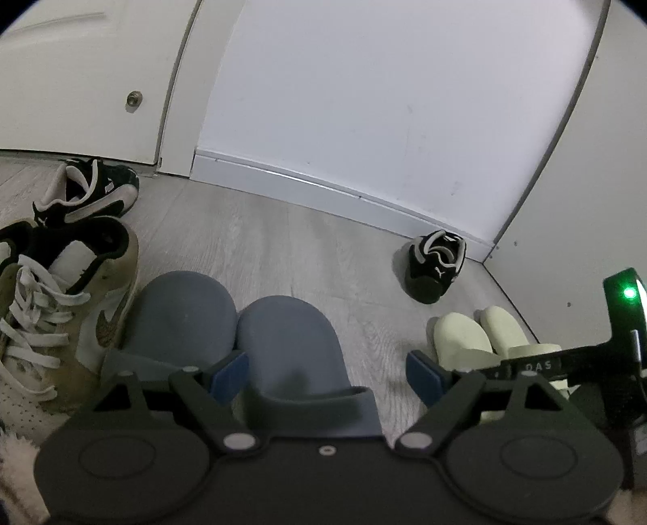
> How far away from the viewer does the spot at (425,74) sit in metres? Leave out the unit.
0.445
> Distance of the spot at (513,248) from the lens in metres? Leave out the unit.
0.665
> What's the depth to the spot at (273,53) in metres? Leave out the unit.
0.389
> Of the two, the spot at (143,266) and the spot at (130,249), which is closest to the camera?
spot at (130,249)
